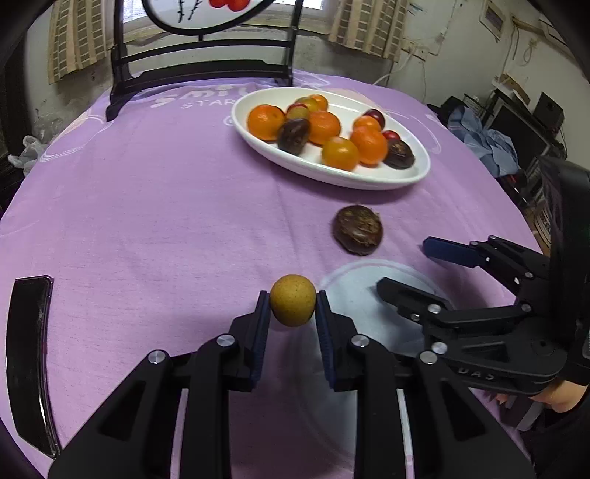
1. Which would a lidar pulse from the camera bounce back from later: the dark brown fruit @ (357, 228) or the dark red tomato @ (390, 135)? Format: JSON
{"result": "the dark red tomato"}
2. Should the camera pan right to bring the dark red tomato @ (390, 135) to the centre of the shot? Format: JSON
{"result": "yes"}
